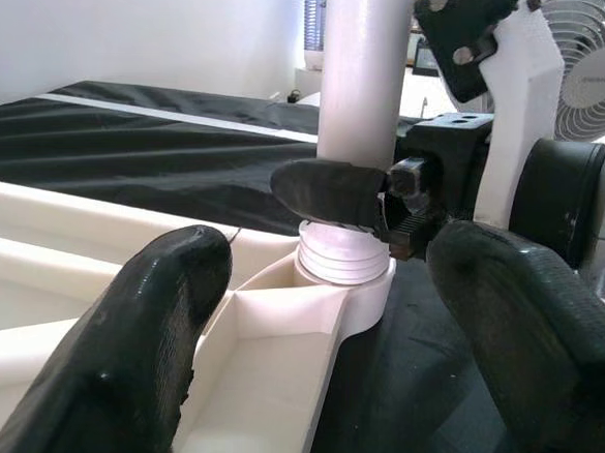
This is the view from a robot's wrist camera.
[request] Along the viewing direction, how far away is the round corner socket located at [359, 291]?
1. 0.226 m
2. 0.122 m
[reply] 1
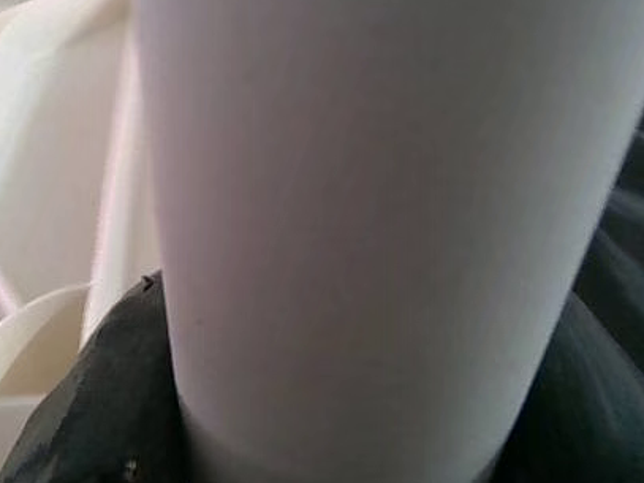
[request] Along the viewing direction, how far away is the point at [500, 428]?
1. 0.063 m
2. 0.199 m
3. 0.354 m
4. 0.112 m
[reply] 1
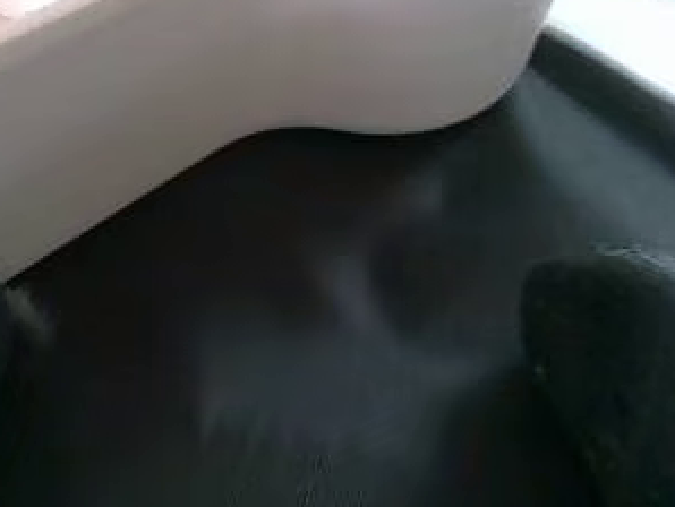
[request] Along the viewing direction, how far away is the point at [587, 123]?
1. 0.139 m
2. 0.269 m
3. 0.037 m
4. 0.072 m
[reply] 1
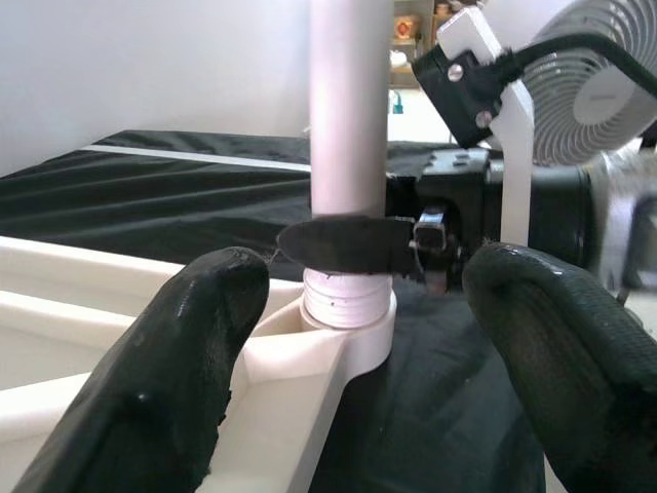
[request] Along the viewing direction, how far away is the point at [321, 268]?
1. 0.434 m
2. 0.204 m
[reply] 2
